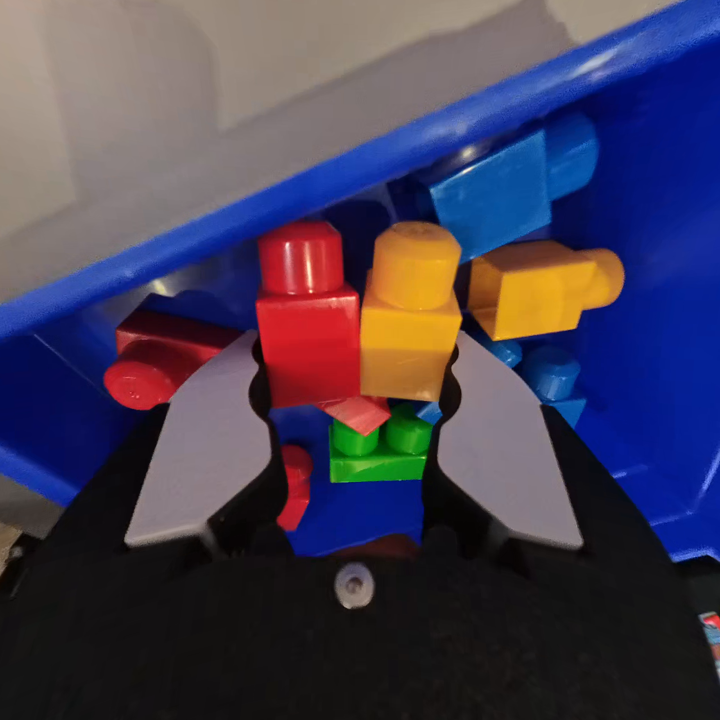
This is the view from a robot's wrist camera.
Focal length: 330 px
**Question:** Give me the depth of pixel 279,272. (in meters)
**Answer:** 0.092 meters

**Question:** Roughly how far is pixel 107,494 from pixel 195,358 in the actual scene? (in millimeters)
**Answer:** 91 millimeters

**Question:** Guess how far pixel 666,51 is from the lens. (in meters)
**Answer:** 0.039 meters

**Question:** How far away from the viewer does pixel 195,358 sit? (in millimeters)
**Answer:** 149 millimeters

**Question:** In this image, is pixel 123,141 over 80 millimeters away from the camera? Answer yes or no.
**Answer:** yes

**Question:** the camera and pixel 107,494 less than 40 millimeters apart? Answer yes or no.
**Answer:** no

